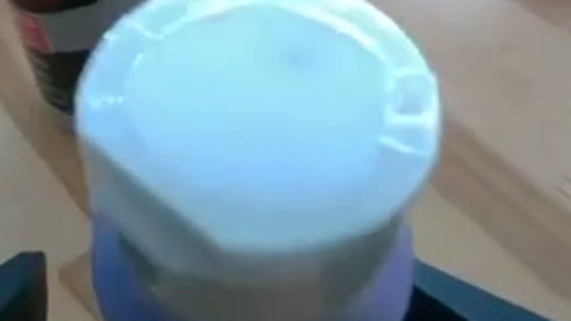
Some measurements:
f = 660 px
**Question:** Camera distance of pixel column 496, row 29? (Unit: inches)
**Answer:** About 8 in

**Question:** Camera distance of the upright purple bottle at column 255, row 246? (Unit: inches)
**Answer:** About 2 in

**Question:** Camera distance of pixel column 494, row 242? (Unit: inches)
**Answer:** About 6 in

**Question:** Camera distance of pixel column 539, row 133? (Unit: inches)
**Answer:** About 7 in

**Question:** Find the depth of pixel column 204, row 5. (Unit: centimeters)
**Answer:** About 7 cm

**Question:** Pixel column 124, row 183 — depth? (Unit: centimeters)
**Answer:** About 6 cm

